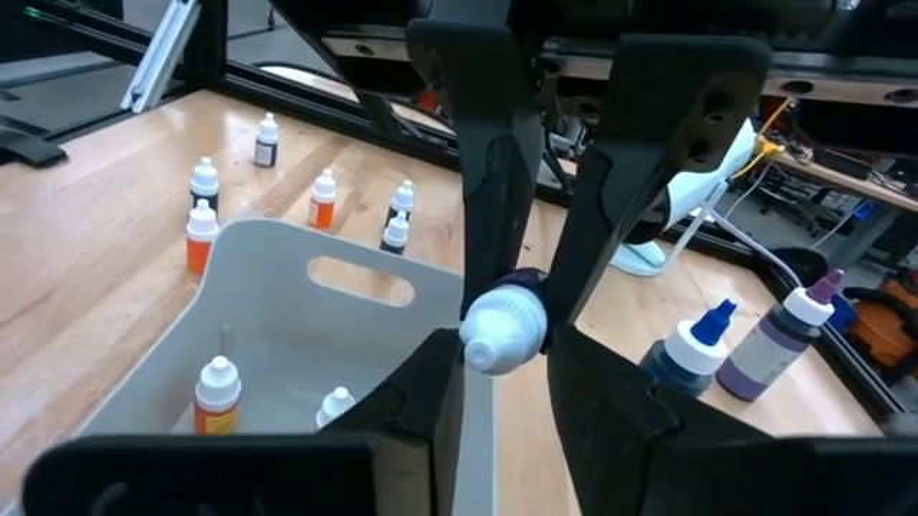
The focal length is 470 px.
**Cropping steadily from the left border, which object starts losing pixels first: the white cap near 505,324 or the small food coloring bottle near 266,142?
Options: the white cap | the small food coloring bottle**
the small food coloring bottle

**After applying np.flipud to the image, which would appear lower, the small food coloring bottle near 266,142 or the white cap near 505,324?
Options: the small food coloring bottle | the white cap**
the small food coloring bottle

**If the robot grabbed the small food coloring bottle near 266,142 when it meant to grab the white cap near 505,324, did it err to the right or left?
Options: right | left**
left

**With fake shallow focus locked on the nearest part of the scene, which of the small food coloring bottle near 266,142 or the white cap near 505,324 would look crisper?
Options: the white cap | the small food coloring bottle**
the white cap

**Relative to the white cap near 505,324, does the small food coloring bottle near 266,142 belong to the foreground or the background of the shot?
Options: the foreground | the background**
the background

